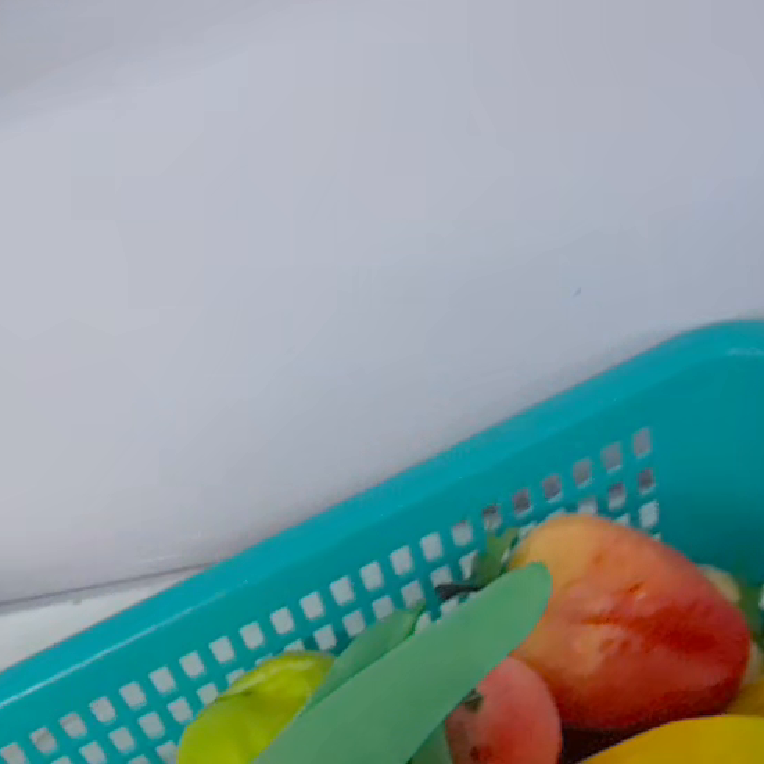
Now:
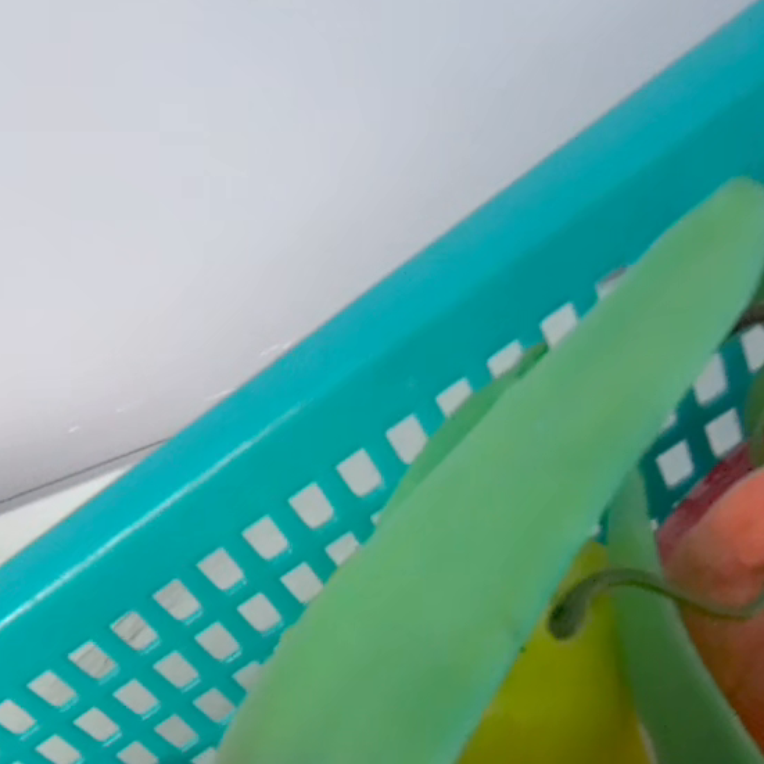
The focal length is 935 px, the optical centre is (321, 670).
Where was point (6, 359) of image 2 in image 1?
out of view
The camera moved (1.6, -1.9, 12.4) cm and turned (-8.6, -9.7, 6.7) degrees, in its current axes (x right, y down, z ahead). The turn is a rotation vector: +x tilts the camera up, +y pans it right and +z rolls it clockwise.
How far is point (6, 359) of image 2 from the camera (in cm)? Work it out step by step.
In image 1: out of view, so can't triangulate
Depth by eye ~ 32.2 cm
